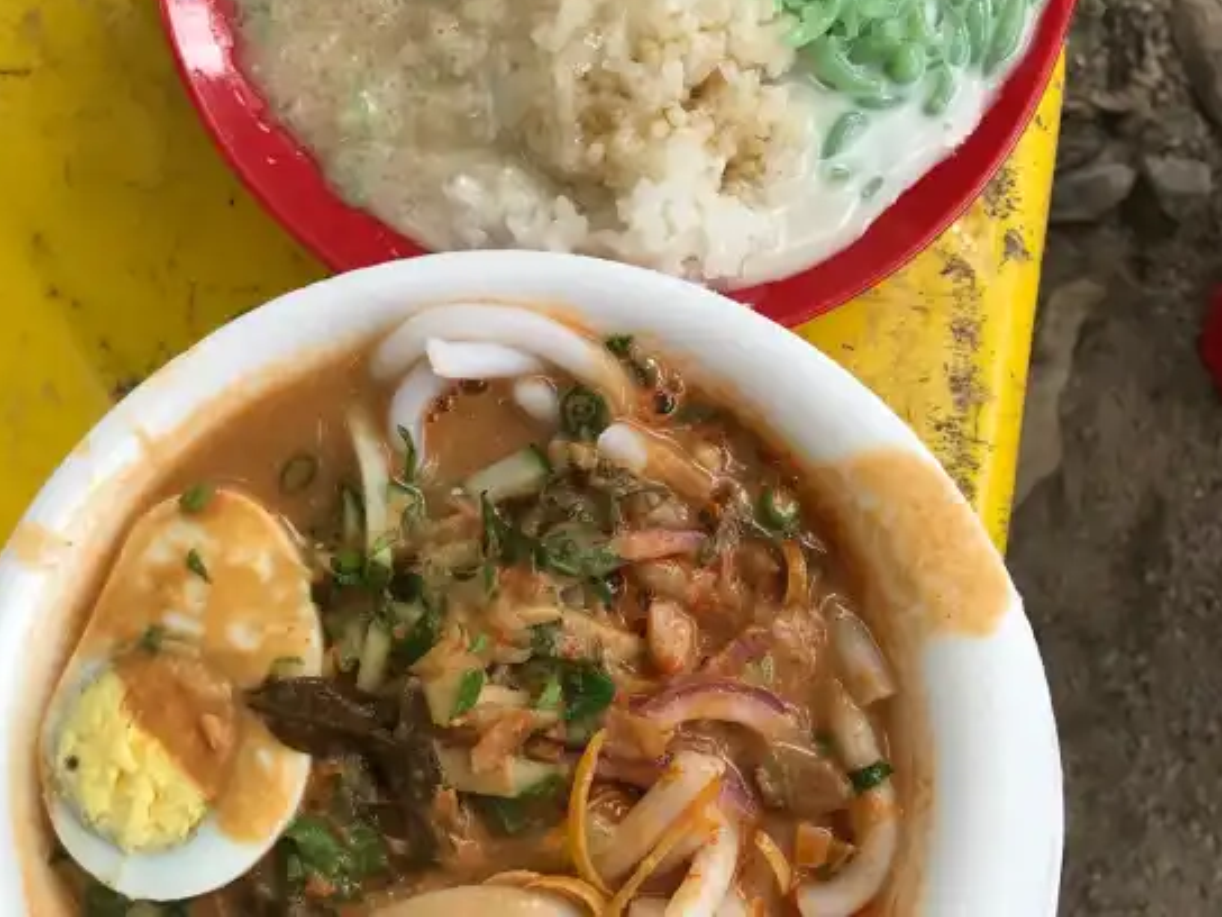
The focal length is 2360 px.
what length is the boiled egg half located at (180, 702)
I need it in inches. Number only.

2.2

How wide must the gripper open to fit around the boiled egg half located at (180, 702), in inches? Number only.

1.4

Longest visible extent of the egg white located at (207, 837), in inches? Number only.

2.1

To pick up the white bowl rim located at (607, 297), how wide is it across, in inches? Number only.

5.3

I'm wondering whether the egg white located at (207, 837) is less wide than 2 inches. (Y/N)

Y

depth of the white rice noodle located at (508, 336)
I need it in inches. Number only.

12.9

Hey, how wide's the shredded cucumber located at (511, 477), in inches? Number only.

0.2

